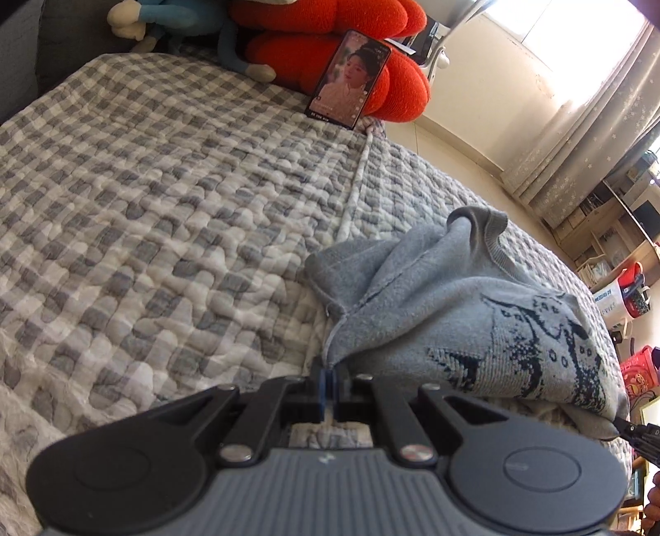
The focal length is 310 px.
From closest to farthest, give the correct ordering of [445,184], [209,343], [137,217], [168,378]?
[168,378] → [209,343] → [137,217] → [445,184]

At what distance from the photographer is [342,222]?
0.26 m

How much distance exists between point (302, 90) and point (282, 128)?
0.425ft

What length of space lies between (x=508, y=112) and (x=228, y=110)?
7.509 feet

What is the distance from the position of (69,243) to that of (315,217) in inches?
7.97

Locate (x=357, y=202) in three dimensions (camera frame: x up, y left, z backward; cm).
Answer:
(8.5, -3.1, -29.0)

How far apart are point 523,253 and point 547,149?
6.449ft

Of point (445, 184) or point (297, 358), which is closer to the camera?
point (297, 358)

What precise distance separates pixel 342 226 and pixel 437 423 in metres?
0.21

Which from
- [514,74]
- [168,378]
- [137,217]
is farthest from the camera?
[514,74]

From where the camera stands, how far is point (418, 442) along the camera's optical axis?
6.2 centimetres

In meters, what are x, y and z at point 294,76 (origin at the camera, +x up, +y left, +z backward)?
(0.330, 0.048, -0.392)

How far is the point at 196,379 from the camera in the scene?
150 mm

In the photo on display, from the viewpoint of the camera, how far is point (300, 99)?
15.84 inches

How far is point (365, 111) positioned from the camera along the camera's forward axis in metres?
0.42

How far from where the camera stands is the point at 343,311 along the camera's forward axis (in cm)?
18.1

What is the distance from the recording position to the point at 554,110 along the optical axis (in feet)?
5.04

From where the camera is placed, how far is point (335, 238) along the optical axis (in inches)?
9.98

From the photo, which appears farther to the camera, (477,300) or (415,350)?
(477,300)

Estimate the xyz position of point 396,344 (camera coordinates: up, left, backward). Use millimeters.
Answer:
(-30, -39, -166)

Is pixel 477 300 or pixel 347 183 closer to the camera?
pixel 477 300

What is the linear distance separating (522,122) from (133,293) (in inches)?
100.84

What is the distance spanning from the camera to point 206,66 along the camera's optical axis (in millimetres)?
346
